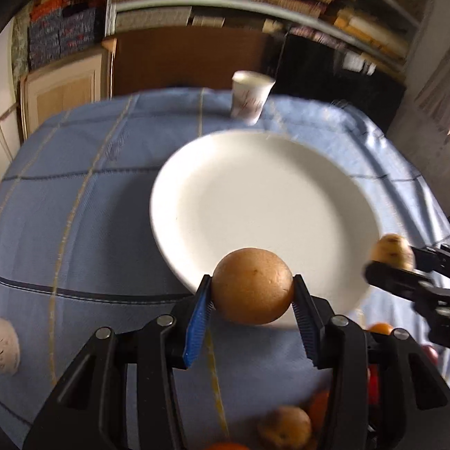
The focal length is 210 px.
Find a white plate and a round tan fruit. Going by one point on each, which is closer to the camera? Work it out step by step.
White plate: pixel (230, 191), depth ~ 24.5 cm
Round tan fruit: pixel (251, 285), depth ~ 10.1 cm
Depths: 10.1 < 24.5
Answer: round tan fruit
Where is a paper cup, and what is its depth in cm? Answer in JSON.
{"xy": [251, 88], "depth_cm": 29.4}
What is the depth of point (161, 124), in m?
0.308
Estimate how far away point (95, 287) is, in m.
0.152
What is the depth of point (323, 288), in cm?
19.4
